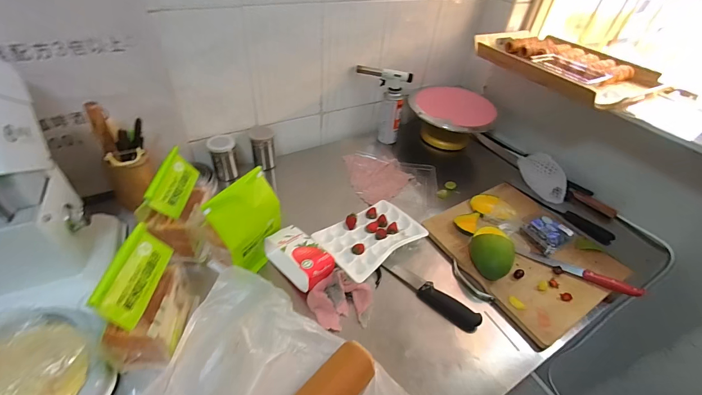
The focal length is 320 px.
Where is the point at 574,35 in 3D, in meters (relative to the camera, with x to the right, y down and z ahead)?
(0.789, -0.573, 1.129)

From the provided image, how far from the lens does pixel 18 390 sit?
431 mm

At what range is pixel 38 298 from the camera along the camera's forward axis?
1.804ft

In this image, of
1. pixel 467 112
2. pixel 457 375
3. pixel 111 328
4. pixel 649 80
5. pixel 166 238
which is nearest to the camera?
pixel 111 328

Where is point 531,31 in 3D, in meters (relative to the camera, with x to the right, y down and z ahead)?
(0.584, -0.537, 1.034)

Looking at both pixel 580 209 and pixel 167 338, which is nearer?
pixel 167 338

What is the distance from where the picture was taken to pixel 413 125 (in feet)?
3.652

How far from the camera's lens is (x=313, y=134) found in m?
1.005

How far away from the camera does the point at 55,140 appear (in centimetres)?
67.0

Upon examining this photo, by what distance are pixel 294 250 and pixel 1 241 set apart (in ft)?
1.523

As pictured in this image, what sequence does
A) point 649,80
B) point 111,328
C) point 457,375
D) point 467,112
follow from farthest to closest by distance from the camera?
point 467,112
point 649,80
point 457,375
point 111,328

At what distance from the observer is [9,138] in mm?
483

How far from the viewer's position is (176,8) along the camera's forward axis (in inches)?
25.56

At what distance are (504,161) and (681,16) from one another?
0.964 metres

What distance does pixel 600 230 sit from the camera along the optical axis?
2.742 feet

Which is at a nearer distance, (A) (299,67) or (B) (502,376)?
(B) (502,376)

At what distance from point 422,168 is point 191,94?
0.636 metres

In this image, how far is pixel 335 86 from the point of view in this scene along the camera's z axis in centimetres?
94.8

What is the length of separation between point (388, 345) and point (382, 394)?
0.302 ft

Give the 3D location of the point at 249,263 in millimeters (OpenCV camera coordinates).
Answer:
(-207, 133, 651)

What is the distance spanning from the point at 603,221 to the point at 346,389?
841 mm

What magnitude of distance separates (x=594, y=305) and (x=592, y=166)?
0.574 meters

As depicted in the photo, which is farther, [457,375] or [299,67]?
[299,67]
